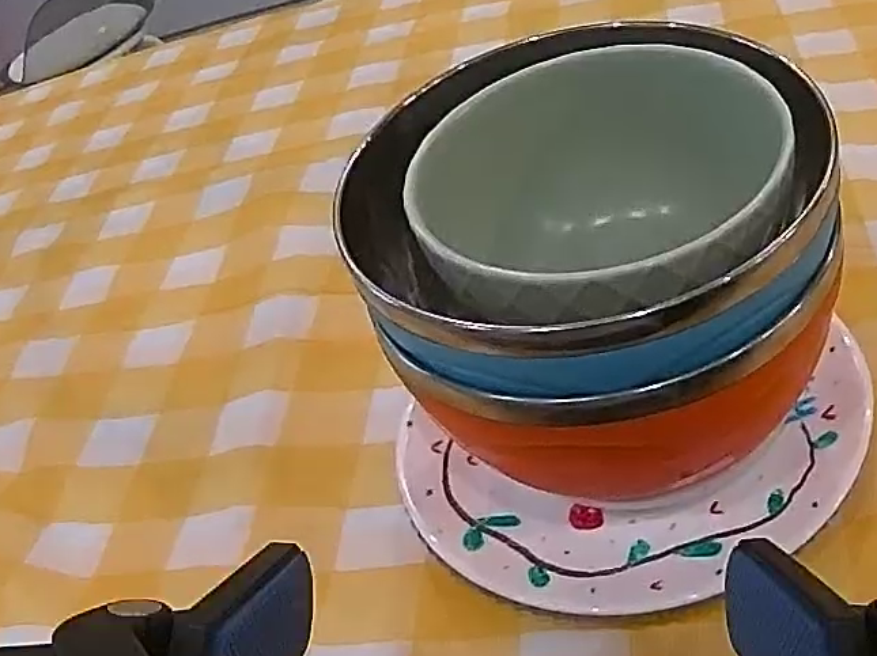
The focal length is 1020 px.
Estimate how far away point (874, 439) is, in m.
0.294
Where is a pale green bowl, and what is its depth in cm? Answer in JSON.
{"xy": [615, 175], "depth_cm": 26.4}
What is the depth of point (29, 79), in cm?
138.7
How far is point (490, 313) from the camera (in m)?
0.221
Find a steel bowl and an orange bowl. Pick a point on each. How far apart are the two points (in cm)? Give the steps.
Steel bowl: at (403, 292), depth ≈ 23.0 cm
Orange bowl: at (622, 458), depth ≈ 23.0 cm
Gap across the image ≈ 6.2 cm
Depth gap = 23.0 - 23.0 = 0.0 cm
Straight-line distance = √(gap across the image² + depth gap²) = √(6.2² + 0.0²) = 6.2 cm
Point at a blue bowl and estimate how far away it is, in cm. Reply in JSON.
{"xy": [675, 353], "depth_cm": 21.2}
